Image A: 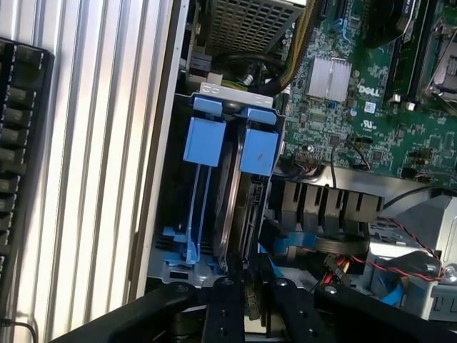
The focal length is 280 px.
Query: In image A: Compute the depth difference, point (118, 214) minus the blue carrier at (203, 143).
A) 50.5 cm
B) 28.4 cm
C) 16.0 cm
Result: C) 16.0 cm
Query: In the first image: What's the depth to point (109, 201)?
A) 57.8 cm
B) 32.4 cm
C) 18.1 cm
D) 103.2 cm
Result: B) 32.4 cm
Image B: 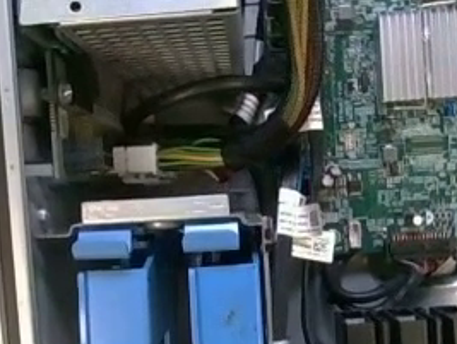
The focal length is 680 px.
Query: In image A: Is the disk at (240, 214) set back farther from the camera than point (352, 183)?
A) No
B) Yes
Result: A) No
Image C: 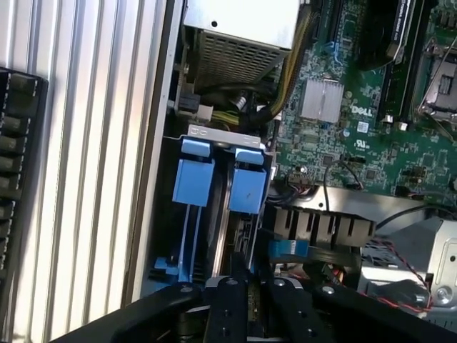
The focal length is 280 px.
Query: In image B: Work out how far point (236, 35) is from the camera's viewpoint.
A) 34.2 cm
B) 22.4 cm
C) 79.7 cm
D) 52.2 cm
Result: B) 22.4 cm
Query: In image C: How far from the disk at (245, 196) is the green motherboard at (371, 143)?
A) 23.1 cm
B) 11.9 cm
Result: A) 23.1 cm
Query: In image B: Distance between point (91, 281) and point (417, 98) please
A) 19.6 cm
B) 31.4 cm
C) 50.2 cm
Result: A) 19.6 cm
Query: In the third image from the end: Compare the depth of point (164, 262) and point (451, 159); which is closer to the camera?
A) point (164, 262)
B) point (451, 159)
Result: A) point (164, 262)
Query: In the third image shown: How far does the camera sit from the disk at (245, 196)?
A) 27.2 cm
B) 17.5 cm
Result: B) 17.5 cm
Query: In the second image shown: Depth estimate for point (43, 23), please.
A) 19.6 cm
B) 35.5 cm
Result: A) 19.6 cm
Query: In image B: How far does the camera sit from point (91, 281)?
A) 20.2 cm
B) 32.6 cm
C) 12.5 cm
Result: A) 20.2 cm
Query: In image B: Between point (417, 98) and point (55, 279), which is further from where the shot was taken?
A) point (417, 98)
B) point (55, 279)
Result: A) point (417, 98)
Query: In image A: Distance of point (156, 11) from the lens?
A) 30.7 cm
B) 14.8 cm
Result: A) 30.7 cm
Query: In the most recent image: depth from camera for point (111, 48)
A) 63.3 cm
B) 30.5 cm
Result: B) 30.5 cm
